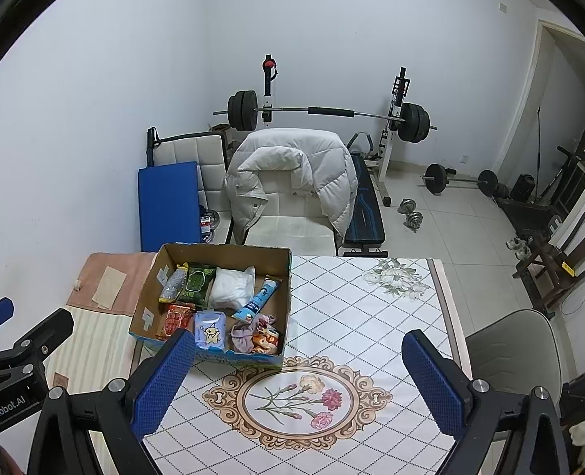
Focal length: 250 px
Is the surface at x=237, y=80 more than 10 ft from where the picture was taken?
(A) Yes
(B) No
B
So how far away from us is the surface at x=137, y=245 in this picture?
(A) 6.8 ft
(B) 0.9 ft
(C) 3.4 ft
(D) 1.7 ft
C
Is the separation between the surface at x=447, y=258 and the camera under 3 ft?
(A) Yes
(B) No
B
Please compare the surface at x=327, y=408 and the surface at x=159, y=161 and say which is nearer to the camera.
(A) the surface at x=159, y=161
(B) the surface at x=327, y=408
B
